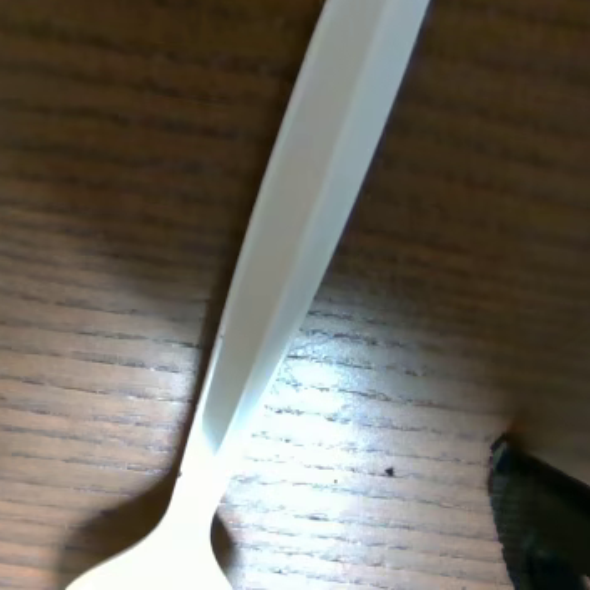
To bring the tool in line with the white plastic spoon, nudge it right.
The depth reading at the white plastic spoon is 6.1 cm.
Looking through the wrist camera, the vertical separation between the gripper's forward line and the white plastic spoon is 7.1 cm up.
